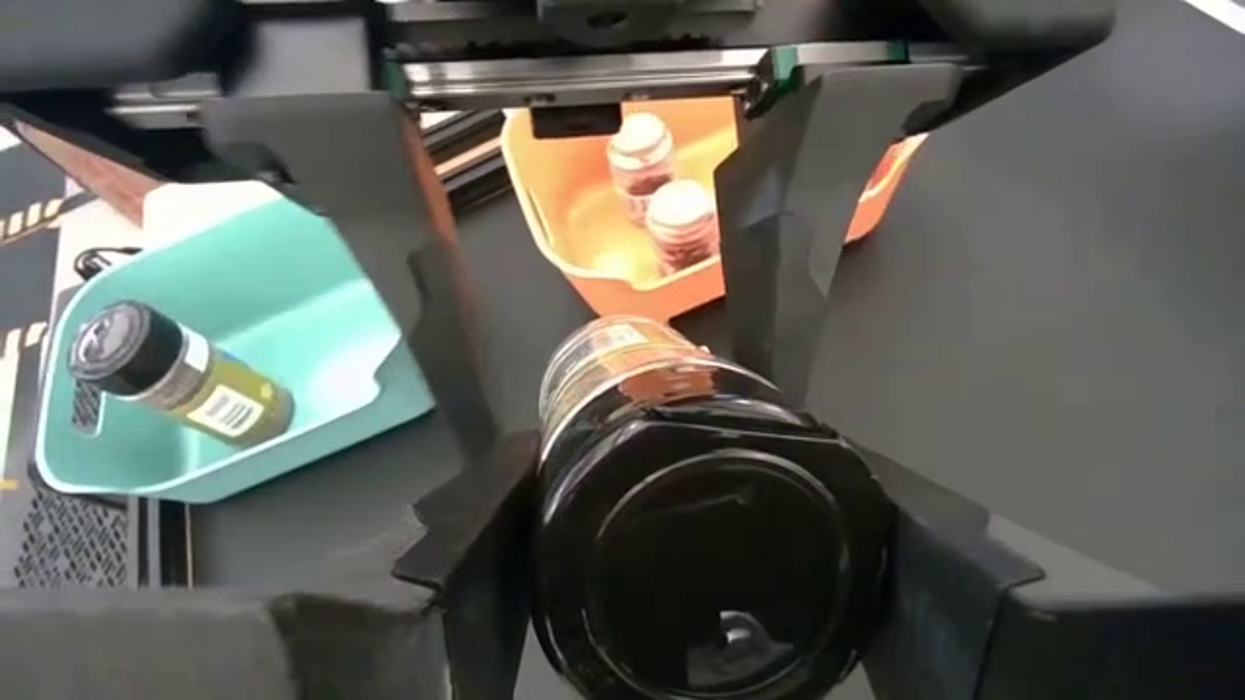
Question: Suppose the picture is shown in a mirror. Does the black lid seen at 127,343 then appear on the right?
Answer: yes

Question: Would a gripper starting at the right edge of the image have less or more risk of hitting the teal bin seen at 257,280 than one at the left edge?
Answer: less

